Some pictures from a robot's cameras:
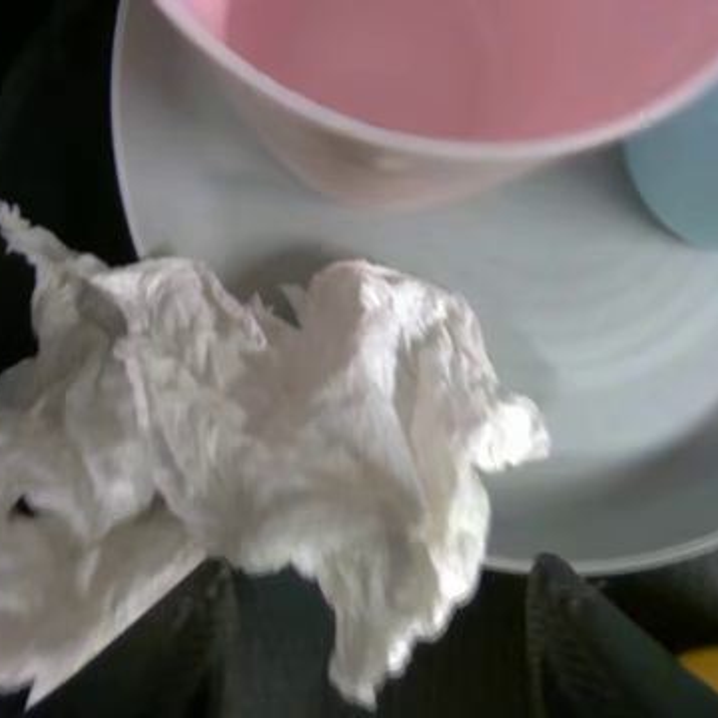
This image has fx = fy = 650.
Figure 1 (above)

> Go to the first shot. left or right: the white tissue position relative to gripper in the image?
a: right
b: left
b
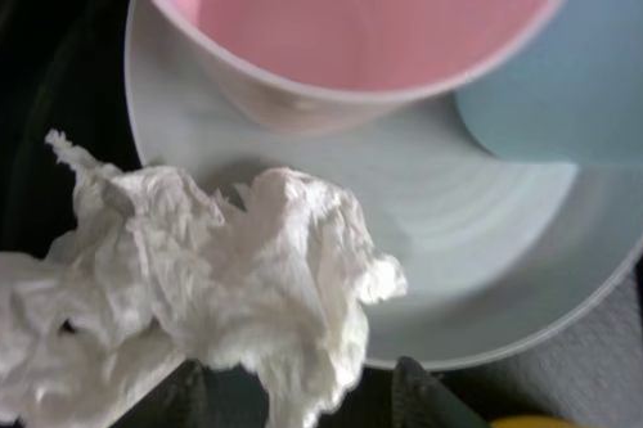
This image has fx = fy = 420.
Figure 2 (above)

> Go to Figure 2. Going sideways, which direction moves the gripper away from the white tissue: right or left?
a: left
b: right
b
